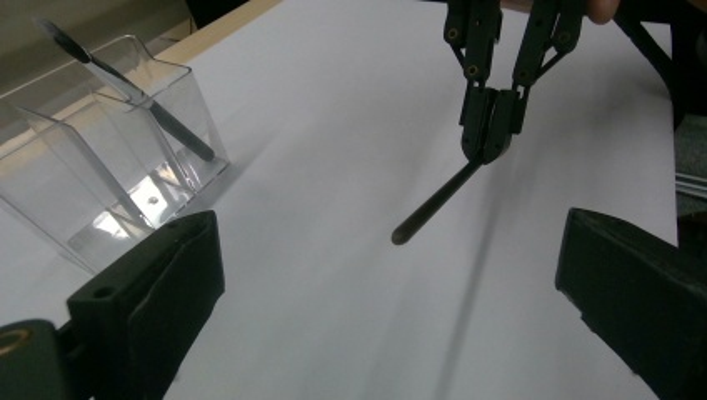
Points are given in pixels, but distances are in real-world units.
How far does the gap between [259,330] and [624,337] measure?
178 millimetres

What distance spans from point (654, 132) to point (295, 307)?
0.32 meters

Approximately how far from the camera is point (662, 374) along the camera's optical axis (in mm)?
66

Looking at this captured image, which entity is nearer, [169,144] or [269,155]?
[169,144]

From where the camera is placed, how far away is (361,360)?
0.628 feet

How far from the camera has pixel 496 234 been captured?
0.787 ft

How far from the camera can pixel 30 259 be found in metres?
0.25

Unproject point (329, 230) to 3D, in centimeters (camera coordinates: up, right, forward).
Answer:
(-2.1, -1.7, 25.1)

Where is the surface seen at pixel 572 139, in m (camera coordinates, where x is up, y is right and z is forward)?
(0.051, 0.180, 0.296)

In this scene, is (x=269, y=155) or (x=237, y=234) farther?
(x=269, y=155)

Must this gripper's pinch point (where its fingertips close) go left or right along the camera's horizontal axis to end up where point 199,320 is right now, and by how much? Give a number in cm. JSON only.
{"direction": "left", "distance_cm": 4.3}

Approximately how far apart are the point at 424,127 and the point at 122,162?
23.1 cm

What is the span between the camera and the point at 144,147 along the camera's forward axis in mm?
227

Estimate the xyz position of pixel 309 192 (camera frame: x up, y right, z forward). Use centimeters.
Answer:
(0.6, -3.4, 27.7)

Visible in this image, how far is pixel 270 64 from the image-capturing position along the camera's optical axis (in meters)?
0.42

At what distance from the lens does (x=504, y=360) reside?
7.33 inches

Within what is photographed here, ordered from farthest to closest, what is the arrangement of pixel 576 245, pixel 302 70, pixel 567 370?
pixel 302 70 > pixel 567 370 > pixel 576 245

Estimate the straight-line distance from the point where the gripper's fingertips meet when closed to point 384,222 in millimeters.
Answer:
140

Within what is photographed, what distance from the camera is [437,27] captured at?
452 millimetres

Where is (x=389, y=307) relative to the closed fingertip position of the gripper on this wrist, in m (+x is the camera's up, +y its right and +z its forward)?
(-0.055, 0.011, 0.097)

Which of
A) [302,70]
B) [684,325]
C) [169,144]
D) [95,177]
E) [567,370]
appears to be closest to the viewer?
[684,325]

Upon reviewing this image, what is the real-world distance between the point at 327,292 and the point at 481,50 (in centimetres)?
16.1

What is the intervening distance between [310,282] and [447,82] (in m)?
0.25

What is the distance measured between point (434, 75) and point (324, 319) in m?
0.28

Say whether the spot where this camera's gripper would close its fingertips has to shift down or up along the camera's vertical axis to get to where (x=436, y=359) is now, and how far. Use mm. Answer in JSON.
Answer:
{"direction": "down", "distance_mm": 76}

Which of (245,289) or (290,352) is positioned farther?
(245,289)

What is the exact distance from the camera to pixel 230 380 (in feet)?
0.62
